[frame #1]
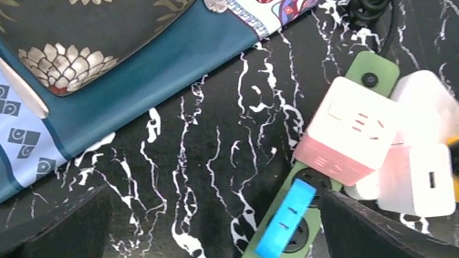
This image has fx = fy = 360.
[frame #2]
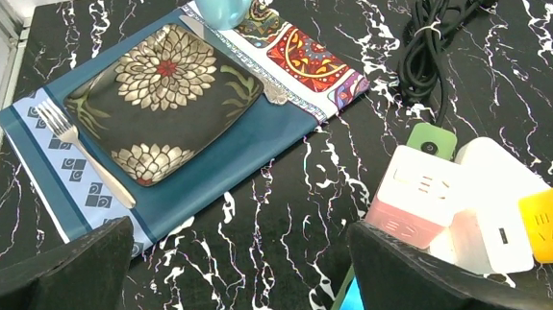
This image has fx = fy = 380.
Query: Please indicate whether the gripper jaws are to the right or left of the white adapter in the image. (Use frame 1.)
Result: Left.
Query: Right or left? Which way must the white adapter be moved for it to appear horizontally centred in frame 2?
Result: Left.
